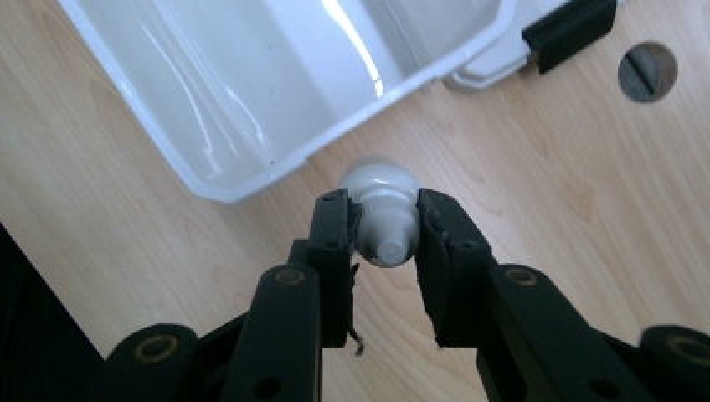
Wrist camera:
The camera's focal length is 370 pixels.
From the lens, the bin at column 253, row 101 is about 11 in away.
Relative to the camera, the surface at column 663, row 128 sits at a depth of 12 in.
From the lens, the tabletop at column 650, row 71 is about 12 in away.
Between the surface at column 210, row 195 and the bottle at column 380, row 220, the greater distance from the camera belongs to the surface at column 210, row 195.
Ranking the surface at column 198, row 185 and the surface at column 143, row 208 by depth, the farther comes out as the surface at column 143, row 208.
